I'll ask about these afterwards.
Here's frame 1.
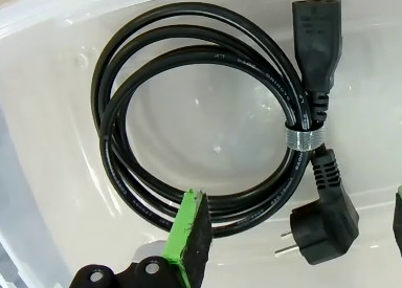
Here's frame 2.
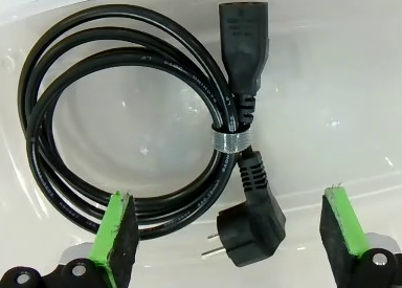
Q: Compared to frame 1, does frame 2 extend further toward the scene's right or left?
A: right
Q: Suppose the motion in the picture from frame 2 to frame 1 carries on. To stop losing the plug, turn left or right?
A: right
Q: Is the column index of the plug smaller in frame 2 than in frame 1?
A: yes
